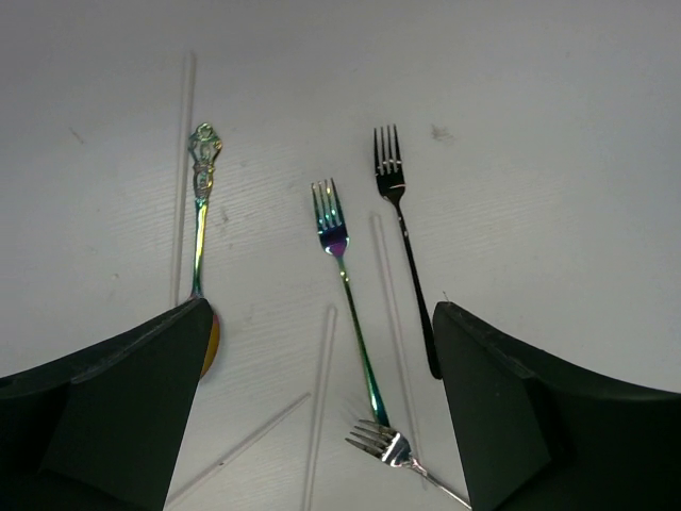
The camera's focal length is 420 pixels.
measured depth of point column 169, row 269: 32.9 cm
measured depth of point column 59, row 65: 32.5 cm
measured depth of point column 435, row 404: 34.7 cm
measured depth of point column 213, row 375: 33.1 cm
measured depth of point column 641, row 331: 36.5 cm
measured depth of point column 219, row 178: 33.5 cm
